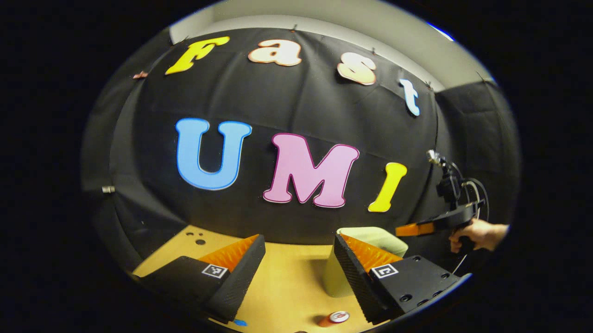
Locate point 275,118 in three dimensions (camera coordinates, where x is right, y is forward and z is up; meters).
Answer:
(-0.083, 0.510, 0.218)

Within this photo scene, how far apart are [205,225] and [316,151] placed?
2.209ft

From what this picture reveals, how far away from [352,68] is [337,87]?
17.4 centimetres

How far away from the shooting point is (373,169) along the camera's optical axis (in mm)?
605

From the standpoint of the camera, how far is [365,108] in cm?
55.8

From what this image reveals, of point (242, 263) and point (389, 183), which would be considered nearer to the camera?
point (242, 263)

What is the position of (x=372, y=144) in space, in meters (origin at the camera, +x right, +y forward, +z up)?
(0.326, 0.580, 0.133)

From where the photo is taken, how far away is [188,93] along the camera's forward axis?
0.425 metres

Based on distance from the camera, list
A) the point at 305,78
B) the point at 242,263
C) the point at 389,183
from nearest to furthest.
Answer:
the point at 242,263 < the point at 305,78 < the point at 389,183

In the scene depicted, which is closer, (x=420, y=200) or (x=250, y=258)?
(x=250, y=258)

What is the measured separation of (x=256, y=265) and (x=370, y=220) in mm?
711

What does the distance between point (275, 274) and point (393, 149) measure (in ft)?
2.668

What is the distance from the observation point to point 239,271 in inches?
2.78

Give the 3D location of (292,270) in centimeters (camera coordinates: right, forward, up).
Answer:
(-2.3, 49.3, -48.0)

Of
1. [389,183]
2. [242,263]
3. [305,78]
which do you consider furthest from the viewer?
[389,183]

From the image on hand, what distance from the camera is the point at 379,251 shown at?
0.092m

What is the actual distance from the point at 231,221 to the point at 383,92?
1011mm

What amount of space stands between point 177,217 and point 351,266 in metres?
0.876

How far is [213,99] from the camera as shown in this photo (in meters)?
0.455

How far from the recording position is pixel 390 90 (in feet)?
1.787

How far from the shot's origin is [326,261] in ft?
1.893

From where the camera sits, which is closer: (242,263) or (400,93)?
(242,263)

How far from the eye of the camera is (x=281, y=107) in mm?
505
